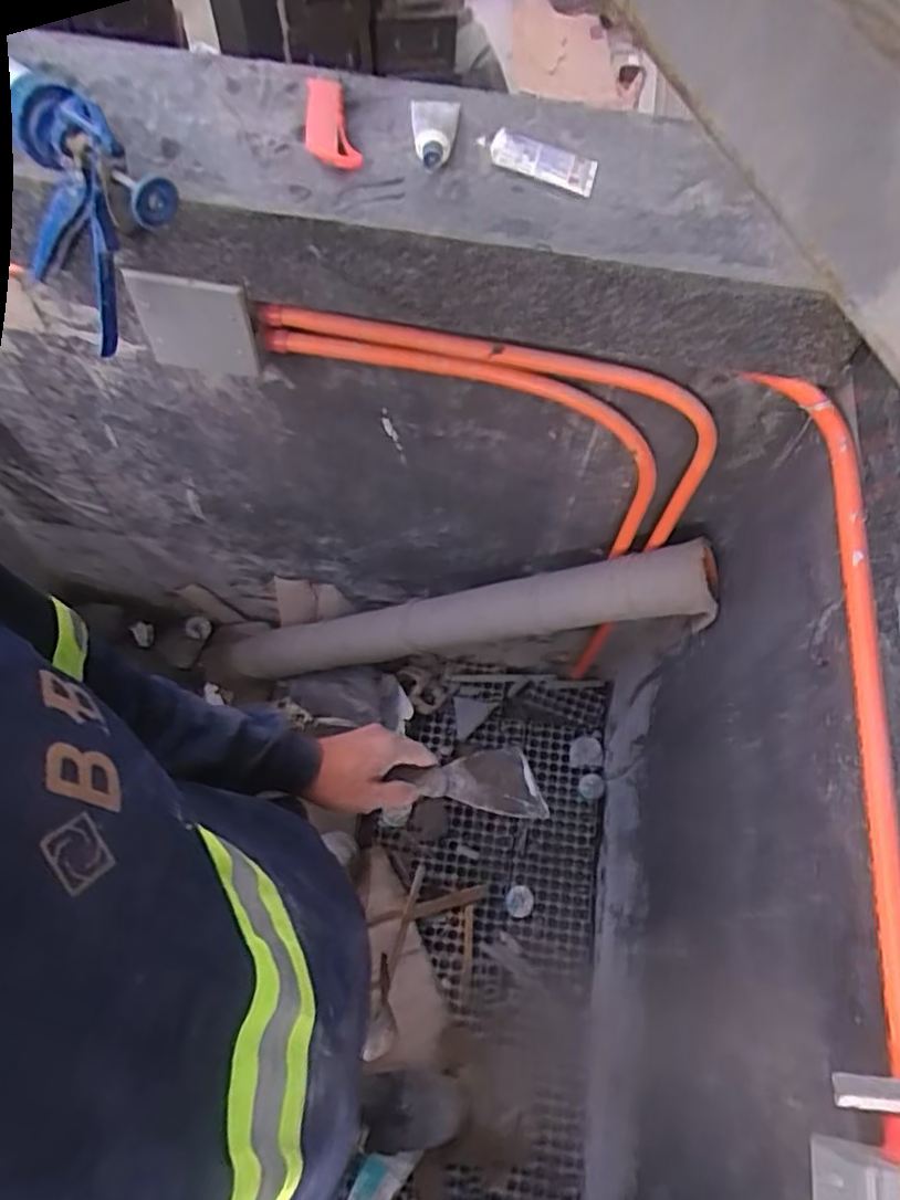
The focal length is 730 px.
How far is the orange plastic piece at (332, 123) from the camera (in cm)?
60.8
